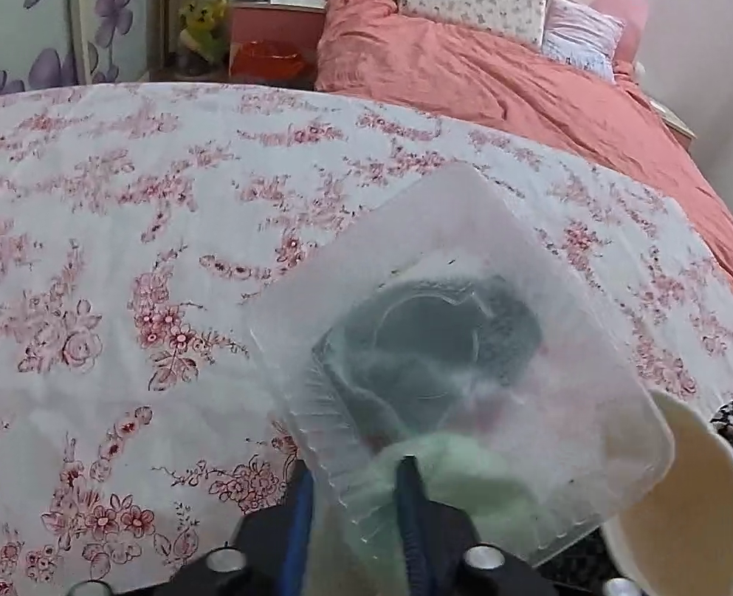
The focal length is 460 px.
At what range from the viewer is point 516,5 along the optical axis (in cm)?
169.6

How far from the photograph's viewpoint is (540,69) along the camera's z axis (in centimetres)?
158.7

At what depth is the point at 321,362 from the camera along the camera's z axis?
150 mm

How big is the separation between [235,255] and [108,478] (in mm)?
114

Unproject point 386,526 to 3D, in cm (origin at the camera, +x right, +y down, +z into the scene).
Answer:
(0.6, 6.3, 11.5)

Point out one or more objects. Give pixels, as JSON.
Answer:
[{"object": "clear plastic container", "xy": [455, 360]}]

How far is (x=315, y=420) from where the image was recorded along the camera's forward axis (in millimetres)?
141

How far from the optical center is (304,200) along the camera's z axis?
24.1cm

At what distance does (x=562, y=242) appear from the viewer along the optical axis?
10.73 inches

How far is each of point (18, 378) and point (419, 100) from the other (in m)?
1.057

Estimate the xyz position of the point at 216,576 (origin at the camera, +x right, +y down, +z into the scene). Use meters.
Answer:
(-0.026, 0.047, 0.065)

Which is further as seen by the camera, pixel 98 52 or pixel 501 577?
pixel 98 52

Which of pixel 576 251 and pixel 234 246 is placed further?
pixel 576 251

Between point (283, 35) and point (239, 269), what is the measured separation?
1920mm

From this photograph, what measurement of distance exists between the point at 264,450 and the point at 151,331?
0.225 ft

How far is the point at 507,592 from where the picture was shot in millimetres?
61

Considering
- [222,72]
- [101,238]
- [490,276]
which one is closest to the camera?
[490,276]

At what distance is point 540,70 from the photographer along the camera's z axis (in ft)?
5.144
